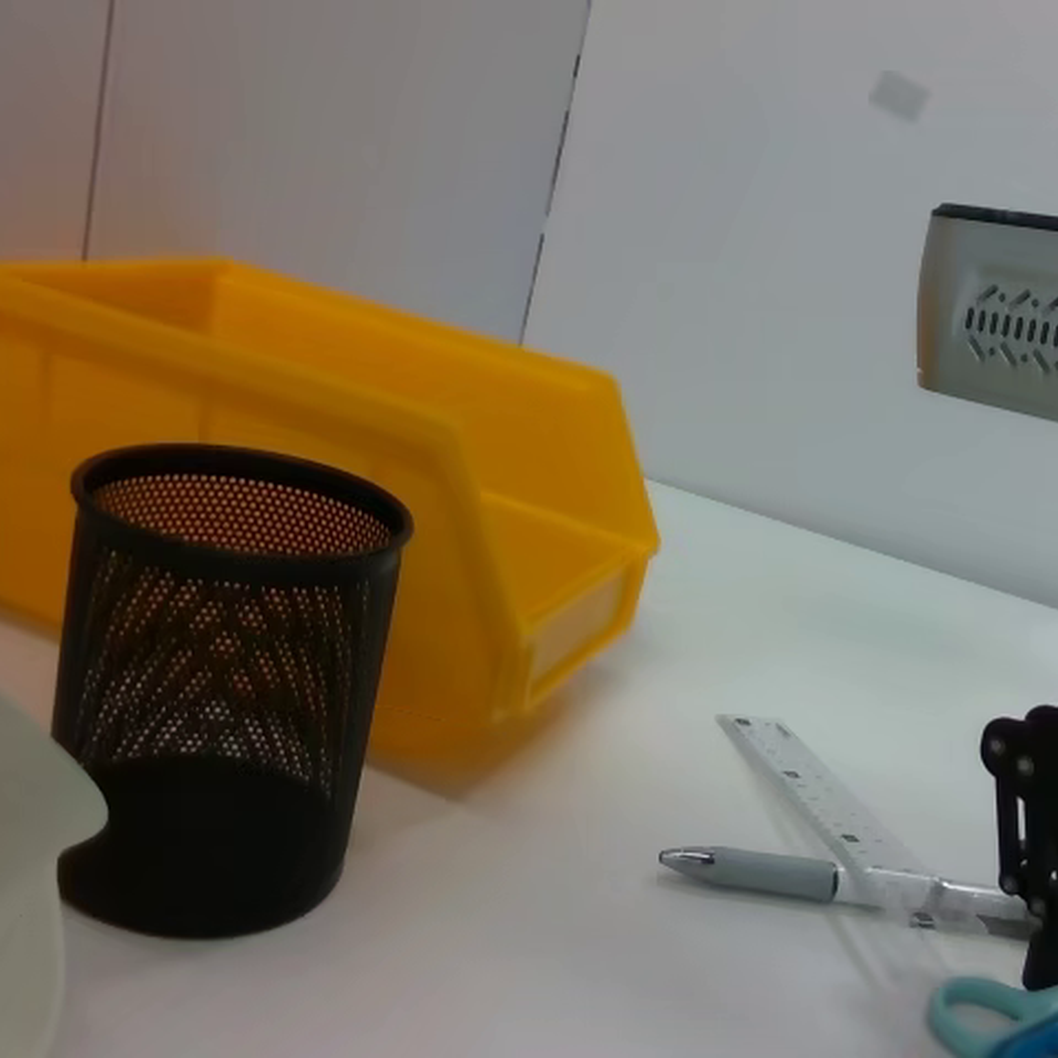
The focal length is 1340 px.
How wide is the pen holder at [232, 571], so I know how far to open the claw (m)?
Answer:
about 0.075 m
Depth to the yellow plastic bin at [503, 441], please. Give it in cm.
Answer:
about 53.5 cm
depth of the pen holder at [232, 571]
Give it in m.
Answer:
about 0.304 m
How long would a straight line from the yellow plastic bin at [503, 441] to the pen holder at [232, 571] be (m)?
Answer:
about 0.238 m
